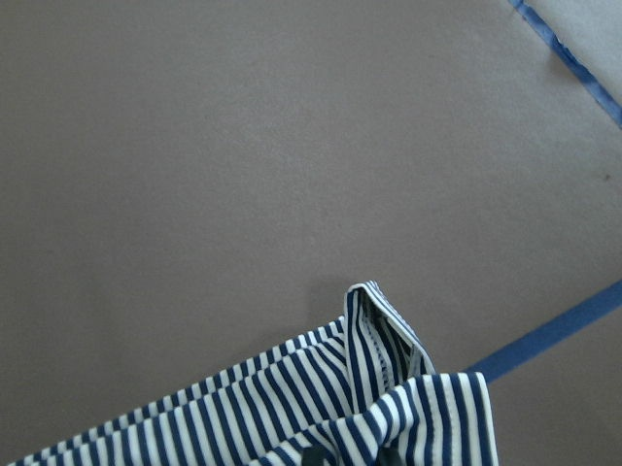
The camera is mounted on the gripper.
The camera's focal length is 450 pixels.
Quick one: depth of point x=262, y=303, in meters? The camera is 0.207 meters from point x=262, y=303.
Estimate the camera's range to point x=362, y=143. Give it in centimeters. Around 24.4 centimeters.
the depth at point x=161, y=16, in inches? Approximately 10.8 inches.
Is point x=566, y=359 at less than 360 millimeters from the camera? yes
